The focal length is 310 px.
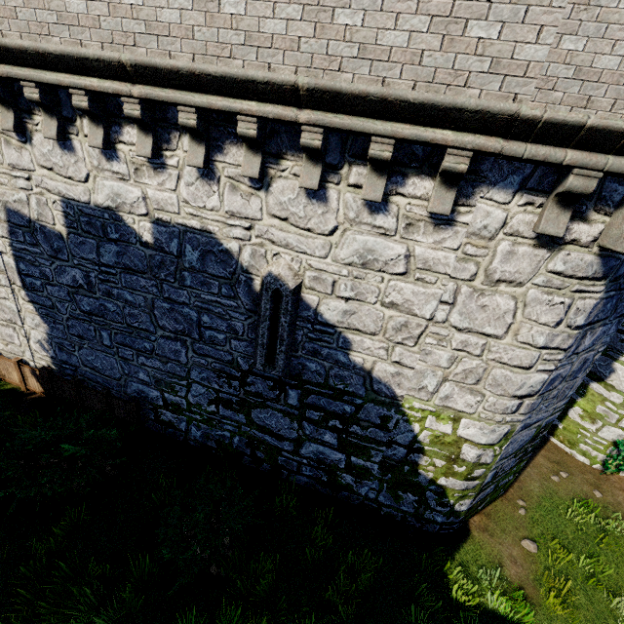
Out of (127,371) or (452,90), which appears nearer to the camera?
(452,90)

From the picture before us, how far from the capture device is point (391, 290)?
540cm

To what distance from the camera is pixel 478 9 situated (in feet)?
11.1

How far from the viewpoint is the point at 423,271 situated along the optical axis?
202 inches

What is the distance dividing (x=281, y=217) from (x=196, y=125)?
6.10 ft

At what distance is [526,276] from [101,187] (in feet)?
25.4

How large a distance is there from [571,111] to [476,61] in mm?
1214

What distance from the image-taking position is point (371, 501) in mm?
7699

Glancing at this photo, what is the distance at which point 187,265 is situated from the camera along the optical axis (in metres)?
6.32

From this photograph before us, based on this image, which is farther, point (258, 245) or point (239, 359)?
point (239, 359)

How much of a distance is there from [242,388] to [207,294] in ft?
7.76

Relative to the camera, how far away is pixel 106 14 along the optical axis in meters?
4.37

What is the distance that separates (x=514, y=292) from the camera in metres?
4.90

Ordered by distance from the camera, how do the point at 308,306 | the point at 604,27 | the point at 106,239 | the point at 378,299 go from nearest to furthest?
the point at 604,27 → the point at 378,299 → the point at 308,306 → the point at 106,239

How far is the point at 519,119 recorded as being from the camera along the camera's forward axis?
11.9 ft

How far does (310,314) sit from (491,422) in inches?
158

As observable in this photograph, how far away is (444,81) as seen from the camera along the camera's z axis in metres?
3.70

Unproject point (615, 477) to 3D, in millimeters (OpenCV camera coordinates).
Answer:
(9689, 5272, 9953)

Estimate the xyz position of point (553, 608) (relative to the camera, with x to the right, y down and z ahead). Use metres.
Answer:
(5.02, 6.17, 6.48)

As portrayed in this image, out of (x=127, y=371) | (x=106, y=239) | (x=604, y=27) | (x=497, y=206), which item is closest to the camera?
(x=604, y=27)

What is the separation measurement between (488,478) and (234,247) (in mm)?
7354

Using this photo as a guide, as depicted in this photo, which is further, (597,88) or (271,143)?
(271,143)

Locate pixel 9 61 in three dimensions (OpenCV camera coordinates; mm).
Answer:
(-5007, -4136, 5160)
